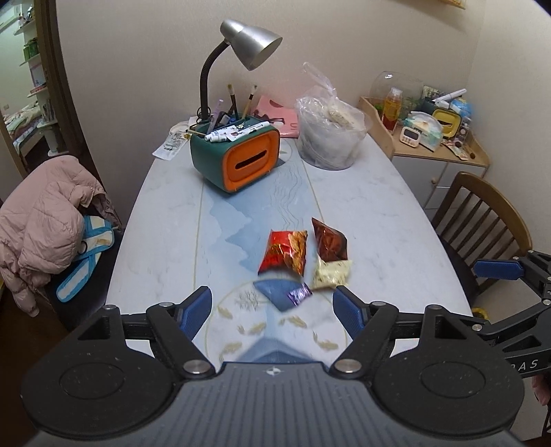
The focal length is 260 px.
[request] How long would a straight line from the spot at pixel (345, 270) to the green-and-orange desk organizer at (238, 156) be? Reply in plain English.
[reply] I get 34.2 centimeters.
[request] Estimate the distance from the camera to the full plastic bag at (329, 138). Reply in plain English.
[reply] 67.0 centimeters or so.
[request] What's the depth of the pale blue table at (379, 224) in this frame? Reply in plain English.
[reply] Its depth is about 61.0 centimeters.
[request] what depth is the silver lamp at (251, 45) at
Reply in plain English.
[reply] Close to 55.8 centimeters.
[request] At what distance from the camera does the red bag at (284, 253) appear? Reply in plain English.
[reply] About 47.2 centimeters.
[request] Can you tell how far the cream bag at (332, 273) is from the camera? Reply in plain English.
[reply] About 46.3 centimeters from the camera.
